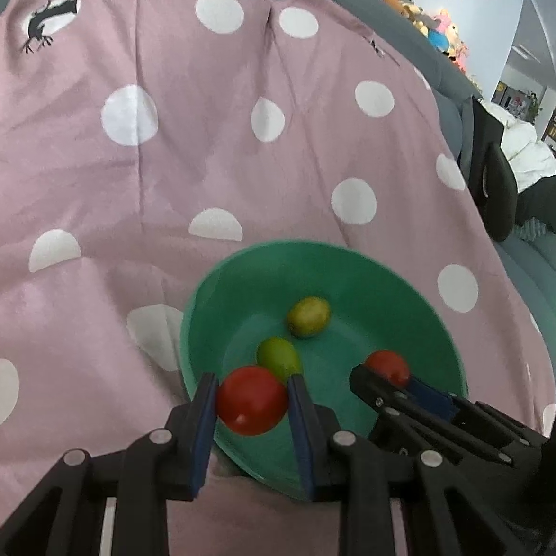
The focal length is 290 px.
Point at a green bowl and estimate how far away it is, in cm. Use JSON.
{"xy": [240, 304], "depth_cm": 24.5}
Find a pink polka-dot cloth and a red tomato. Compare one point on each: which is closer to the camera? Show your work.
Pink polka-dot cloth: at (75, 159), depth ≈ 23.5 cm
Red tomato: at (251, 402), depth ≈ 10.6 cm
Compare the depths: 10.6 < 23.5
Answer: red tomato
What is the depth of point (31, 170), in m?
0.209
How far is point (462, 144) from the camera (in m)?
0.594
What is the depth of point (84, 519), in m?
0.047
